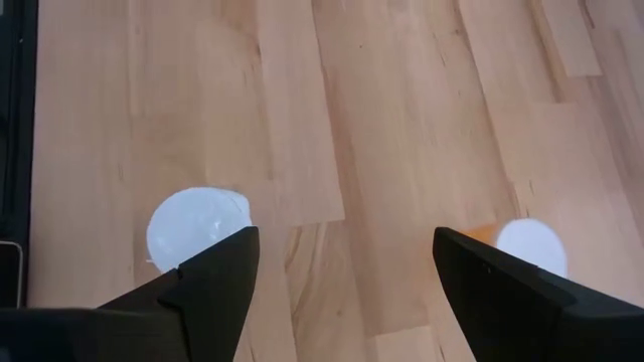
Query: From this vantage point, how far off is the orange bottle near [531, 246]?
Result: approximately 17.7 cm
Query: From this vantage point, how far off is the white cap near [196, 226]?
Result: approximately 13.2 cm
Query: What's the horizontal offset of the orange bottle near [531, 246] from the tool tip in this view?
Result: 10.4 cm to the right
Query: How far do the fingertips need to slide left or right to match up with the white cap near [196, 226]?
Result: 6.1 cm to the left
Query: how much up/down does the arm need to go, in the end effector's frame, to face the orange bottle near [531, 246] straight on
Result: 3.9 cm down
